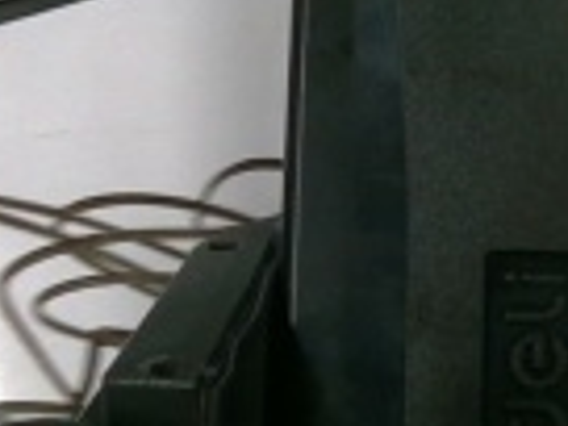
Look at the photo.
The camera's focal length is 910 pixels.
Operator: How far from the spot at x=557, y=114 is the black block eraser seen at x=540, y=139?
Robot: ~0.1 inches.
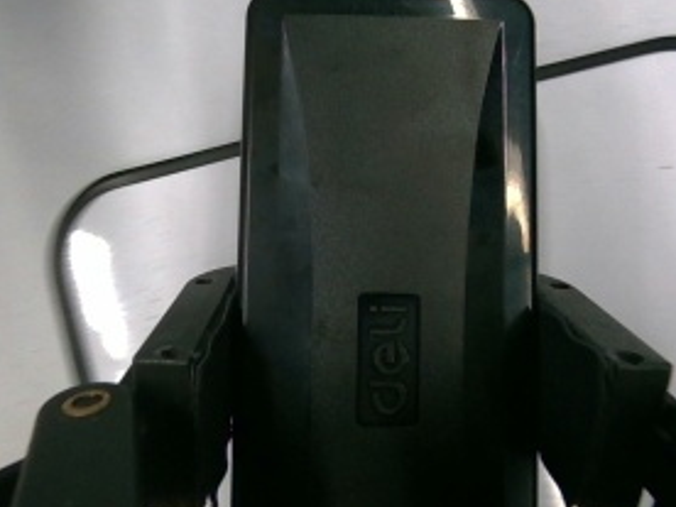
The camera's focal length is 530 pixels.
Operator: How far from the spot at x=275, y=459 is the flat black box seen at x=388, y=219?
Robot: ~1.5 inches.
